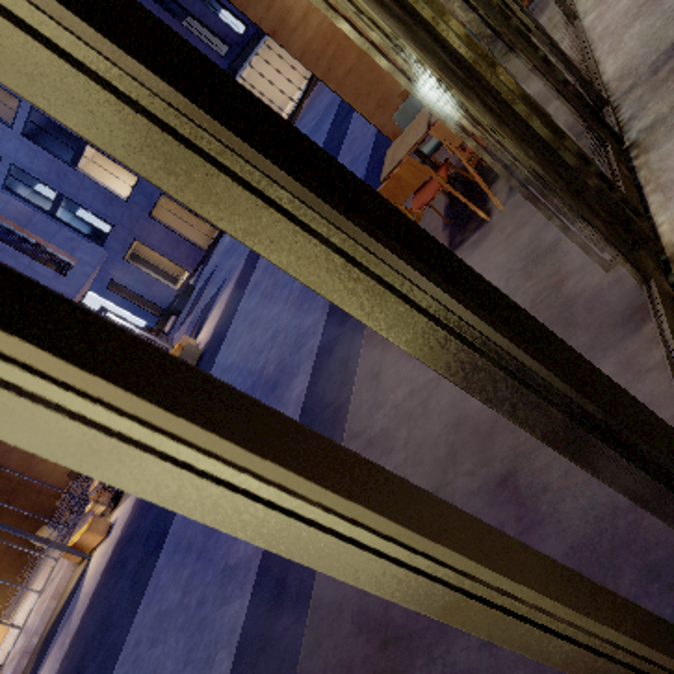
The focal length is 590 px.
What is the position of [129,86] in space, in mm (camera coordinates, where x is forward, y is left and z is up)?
(1111, 338, 416)

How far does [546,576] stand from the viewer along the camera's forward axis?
3.18ft

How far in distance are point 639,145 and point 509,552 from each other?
11.5ft

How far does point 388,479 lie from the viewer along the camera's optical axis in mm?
887

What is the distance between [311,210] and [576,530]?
195 cm

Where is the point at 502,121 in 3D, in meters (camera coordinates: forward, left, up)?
(2.37, -0.67, 0.84)

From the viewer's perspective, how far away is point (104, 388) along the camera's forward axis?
73 cm

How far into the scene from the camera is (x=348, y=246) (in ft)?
4.07

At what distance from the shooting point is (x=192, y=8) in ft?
130

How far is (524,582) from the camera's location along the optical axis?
3.05 ft

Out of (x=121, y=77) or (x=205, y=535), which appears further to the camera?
(x=205, y=535)

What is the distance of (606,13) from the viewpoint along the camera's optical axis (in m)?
5.20

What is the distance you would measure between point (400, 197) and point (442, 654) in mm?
3574

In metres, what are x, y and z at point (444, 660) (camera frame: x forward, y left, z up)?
(2.66, -0.52, -1.54)

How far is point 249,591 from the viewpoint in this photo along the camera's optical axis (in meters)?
6.04

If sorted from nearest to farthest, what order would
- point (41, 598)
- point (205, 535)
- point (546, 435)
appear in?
point (546, 435) → point (205, 535) → point (41, 598)

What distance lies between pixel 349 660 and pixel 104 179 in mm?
37996

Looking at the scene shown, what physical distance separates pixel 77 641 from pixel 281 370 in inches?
268

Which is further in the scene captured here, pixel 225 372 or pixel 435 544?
pixel 225 372

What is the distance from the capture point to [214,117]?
1145mm

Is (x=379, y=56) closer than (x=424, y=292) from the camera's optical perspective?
No

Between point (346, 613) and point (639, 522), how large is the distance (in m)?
2.08

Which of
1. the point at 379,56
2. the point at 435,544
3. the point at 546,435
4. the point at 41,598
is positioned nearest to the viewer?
the point at 435,544
